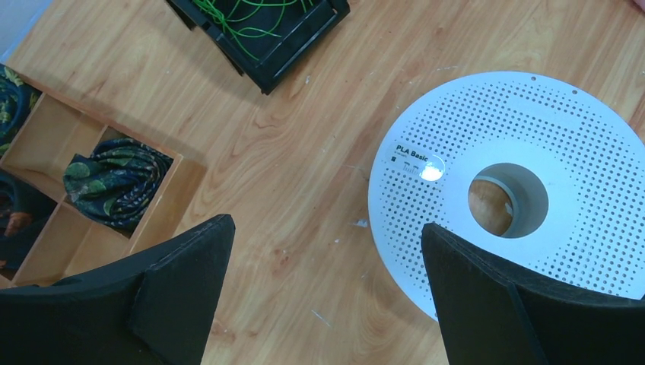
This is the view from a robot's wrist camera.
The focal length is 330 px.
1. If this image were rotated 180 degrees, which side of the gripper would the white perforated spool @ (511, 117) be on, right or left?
left
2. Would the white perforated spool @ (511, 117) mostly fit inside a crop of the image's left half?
no
